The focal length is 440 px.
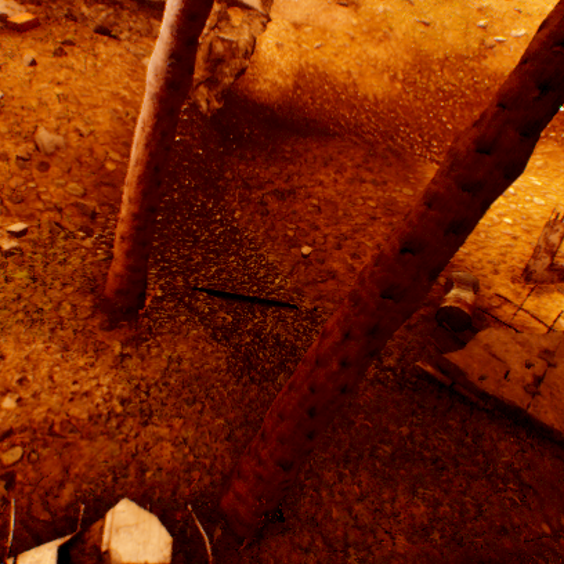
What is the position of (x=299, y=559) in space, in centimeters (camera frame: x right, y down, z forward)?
(15, 249, 399)

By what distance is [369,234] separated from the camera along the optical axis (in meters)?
9.44

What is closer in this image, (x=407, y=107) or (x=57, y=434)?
(x=57, y=434)

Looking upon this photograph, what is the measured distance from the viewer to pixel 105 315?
17.8ft

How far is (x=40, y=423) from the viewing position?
414cm

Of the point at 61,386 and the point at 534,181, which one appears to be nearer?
the point at 61,386

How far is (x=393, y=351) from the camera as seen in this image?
22.3 feet

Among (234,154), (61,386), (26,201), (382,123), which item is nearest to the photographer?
(61,386)

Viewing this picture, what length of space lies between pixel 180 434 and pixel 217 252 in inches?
165

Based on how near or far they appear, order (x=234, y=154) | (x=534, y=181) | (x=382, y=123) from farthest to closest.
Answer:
(x=382, y=123)
(x=534, y=181)
(x=234, y=154)

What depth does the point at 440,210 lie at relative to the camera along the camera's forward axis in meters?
2.56

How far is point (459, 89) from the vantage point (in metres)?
13.7

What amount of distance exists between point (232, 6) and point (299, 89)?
3.28 metres

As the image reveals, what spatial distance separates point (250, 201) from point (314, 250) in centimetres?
188

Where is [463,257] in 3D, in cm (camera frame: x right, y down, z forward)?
(382, -52, 952)

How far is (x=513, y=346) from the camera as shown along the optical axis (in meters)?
6.52

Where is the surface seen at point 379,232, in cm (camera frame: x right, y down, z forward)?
(207, -106, 957)

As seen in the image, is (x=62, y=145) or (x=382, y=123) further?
(x=382, y=123)

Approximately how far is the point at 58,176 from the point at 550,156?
42.1 feet

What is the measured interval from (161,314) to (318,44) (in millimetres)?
10631

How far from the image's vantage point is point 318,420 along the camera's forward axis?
10.1ft

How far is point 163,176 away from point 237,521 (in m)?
3.48

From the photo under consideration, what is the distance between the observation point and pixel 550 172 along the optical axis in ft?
41.2
